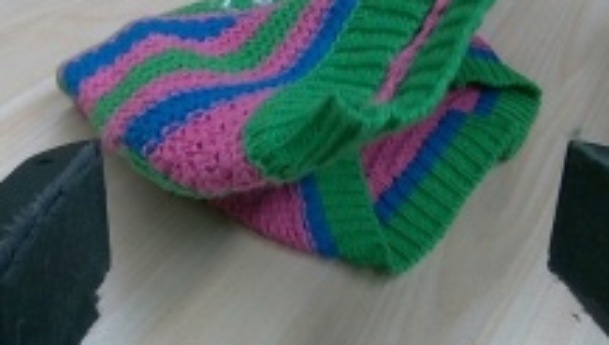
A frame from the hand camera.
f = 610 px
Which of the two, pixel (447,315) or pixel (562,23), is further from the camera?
Pixel (562,23)
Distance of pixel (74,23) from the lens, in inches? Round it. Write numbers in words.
Ten inches
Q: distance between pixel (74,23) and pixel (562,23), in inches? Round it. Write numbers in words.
Ten inches
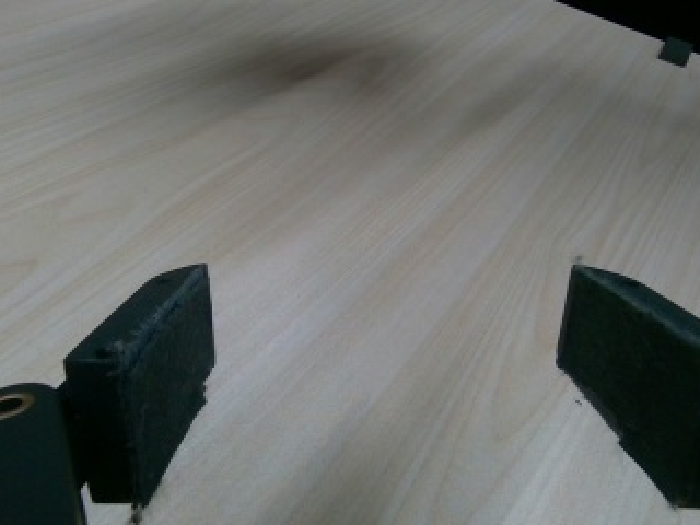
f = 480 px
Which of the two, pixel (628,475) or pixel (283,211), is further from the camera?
Pixel (283,211)
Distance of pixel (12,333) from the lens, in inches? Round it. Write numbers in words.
Six inches
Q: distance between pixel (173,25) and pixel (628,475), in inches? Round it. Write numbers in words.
Thirteen inches
